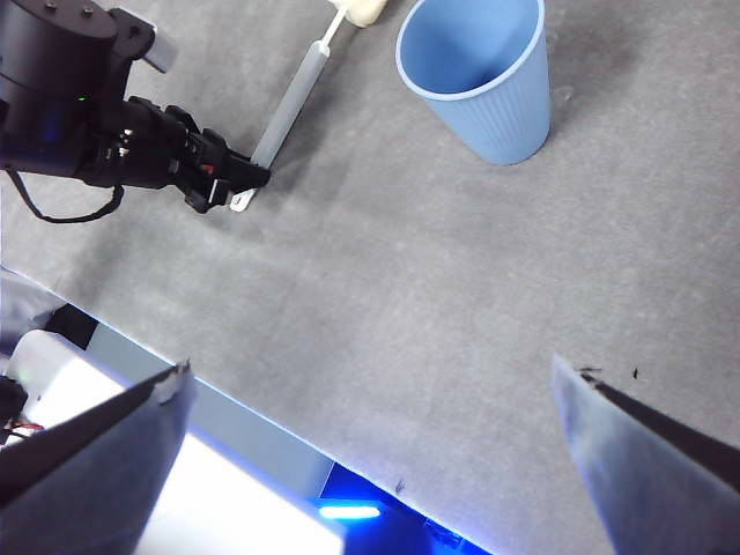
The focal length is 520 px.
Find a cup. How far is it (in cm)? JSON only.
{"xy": [480, 75], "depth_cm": 36.2}
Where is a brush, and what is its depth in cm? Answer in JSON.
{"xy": [289, 110], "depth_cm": 46.3}
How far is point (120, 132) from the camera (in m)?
0.36
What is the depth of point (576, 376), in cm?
12.3
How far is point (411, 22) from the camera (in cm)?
30.8
